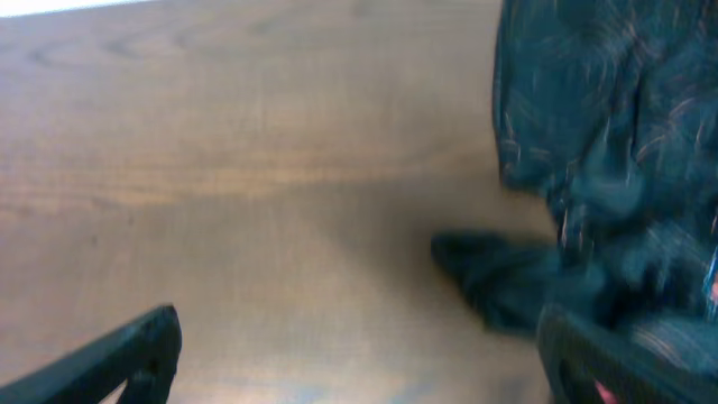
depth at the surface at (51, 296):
13.1 inches
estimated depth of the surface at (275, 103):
16.2 inches
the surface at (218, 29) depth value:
18.8 inches
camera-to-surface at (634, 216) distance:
11.8 inches
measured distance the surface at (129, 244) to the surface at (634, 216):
17.9 inches
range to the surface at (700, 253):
10.5 inches
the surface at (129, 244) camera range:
13.8 inches
